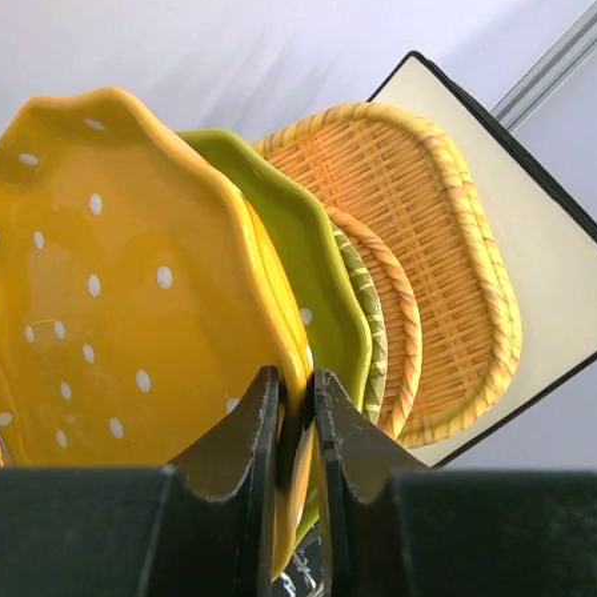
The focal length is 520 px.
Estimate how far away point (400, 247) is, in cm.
29.7
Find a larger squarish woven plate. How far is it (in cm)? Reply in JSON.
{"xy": [376, 163], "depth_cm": 29.8}
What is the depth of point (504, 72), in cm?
63.0
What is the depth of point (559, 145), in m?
0.663
